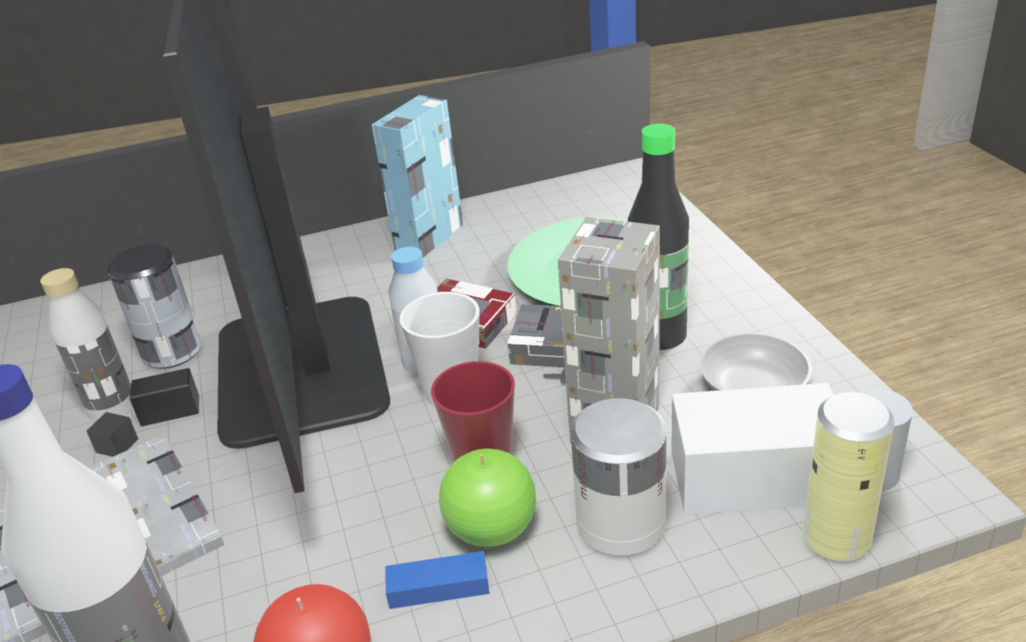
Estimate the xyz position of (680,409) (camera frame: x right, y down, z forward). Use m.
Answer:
(0.141, 0.075, 0.818)

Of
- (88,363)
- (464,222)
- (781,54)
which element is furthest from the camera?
(781,54)

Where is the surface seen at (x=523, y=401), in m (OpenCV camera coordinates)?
(0.011, 0.079, 0.952)

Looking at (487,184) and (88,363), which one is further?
(487,184)

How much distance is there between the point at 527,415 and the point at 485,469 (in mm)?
168

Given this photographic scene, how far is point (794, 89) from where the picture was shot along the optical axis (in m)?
3.049

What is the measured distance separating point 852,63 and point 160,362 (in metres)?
2.757

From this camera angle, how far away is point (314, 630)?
0.660m

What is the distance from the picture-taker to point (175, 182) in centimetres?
117.4

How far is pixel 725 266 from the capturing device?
1120 millimetres

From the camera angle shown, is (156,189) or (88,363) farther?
(156,189)

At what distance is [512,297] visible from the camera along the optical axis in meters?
1.059

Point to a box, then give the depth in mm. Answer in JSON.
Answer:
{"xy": [611, 314], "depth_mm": 793}

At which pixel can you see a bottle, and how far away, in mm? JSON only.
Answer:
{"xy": [674, 229], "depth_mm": 922}

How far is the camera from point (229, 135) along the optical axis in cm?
75.2

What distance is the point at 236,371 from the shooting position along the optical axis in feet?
3.336

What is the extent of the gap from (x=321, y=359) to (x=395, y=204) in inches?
9.92

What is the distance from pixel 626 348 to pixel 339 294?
0.452 metres

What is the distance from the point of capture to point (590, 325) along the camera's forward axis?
2.650 ft
